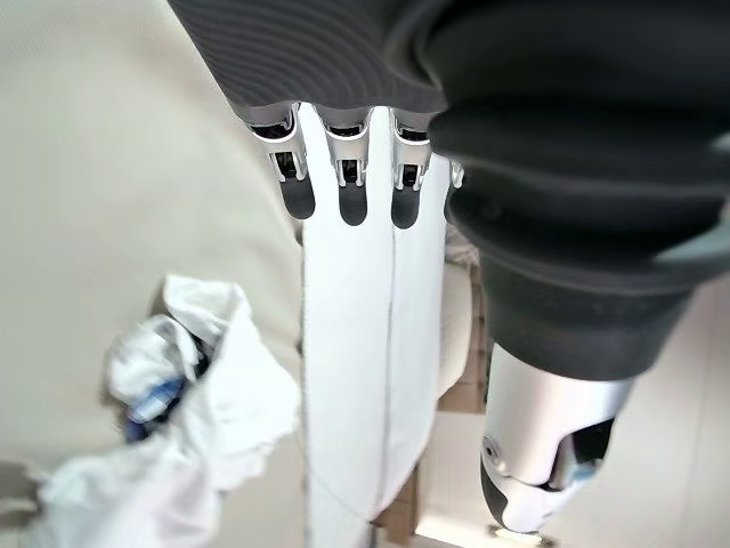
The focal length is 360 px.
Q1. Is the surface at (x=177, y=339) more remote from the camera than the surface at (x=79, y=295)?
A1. Yes.

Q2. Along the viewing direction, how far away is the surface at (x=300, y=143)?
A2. 140 millimetres.

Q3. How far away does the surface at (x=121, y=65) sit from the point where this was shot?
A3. 266 millimetres.

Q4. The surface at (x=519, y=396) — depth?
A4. 69 millimetres.

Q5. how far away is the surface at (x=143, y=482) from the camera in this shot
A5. 246 millimetres.

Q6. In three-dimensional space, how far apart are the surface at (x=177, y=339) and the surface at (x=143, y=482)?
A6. 110 millimetres.

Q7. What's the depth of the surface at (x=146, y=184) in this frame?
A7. 293 millimetres.

